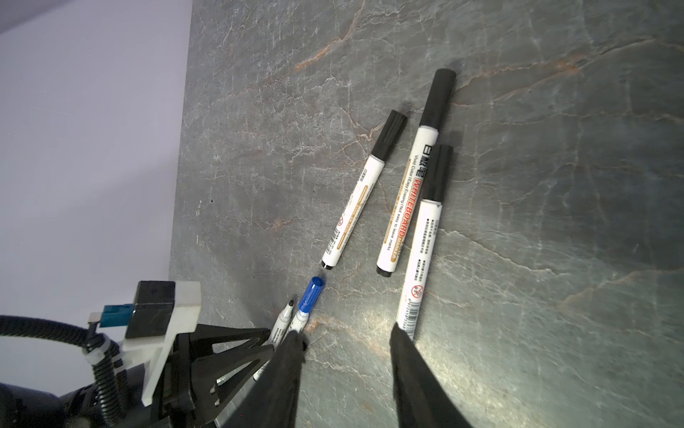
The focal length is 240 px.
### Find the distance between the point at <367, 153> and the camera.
I'd estimate 0.204 m.

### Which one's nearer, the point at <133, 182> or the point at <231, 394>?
The point at <231, 394>, by the look of it.

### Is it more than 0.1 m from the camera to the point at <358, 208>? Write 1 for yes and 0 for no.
1

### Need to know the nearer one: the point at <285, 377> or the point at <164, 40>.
The point at <285, 377>, I think.

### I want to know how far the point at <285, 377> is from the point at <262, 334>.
My estimate is 0.240 m.

